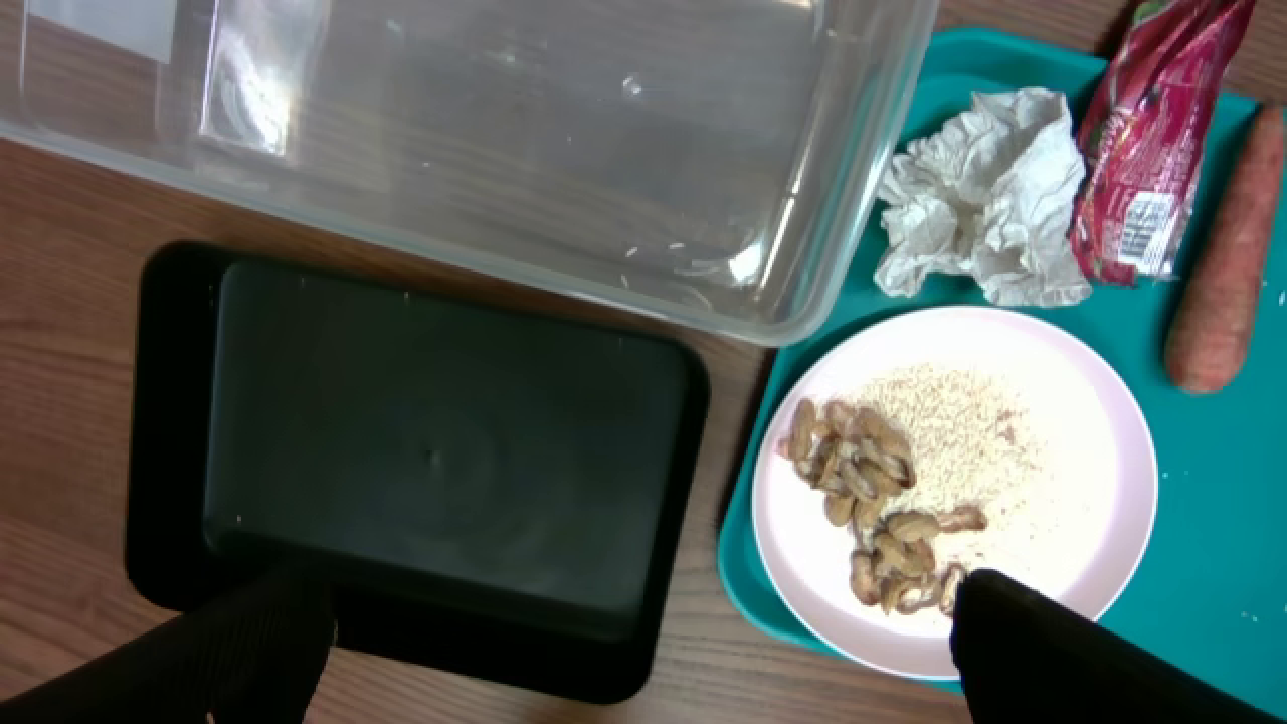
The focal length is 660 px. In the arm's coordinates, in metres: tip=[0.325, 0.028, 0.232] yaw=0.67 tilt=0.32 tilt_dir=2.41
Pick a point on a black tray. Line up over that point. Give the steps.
Black tray: at (453, 441)
Spot straight below the gripper: (670, 367)
Gap right in the image ≈ -0.113 m
Gap up in the image ≈ -0.042 m
Image right, in the arm's axes = (cos(yaw), sin(yaw)) = (cos(0.67), sin(0.67)) = (0.784, 0.621)
Image up, in the arm's axes = (-sin(yaw), cos(yaw)) = (-0.621, 0.784)
Move = gap right × image right + gap up × image up = -0.113 × (0.784, 0.621) + (-0.042) × (-0.621, 0.784) = (-0.063, -0.103) m
New position = tip + move = (0.325, 0.028) + (-0.063, -0.103) = (0.262, -0.075) m
Distance to move = √((-0.063)² + (-0.103)²) = 0.121 m
Lined up already (within 0.02 m)? 0.121 ≥ 0.02, so no
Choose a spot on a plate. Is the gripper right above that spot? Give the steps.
Plate: at (998, 342)
Spot straight below the gripper: (670, 367)
Gap right in the image ≈ 0.153 m
Gap up in the image ≈ 0.016 m
Image right, in the arm's axes = (cos(yaw), sin(yaw)) = (cos(0.67), sin(0.67)) = (0.784, 0.621)
Image up, in the arm's axes = (-sin(yaw), cos(yaw)) = (-0.621, 0.784)
Move = gap right × image right + gap up × image up = 0.153 × (0.784, 0.621) + 0.016 × (-0.621, 0.784) = (0.110, 0.108) m
New position = tip + move = (0.325, 0.028) + (0.110, 0.108) = (0.435, 0.136) m
Distance to move = √(0.110² + 0.108²) = 0.154 m
Lined up (within 0.02 m)? 0.154 ≥ 0.02, so no
